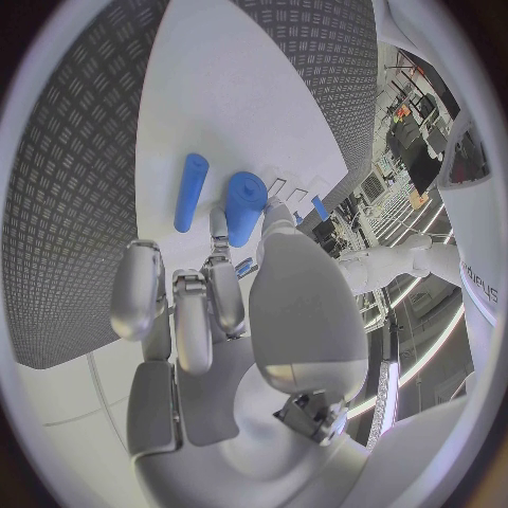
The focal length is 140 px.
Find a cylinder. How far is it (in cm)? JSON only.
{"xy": [196, 166], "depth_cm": 7.0}
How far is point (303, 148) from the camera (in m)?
0.128
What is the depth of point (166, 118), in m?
0.051
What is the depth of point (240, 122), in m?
0.076
